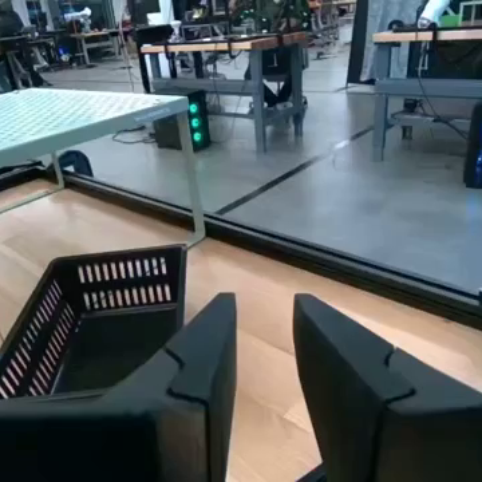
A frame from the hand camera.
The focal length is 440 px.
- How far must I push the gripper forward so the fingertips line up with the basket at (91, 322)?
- roughly 221 mm
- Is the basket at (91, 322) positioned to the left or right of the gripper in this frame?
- left
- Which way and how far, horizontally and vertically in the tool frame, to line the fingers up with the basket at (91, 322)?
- left 126 mm, then down 137 mm
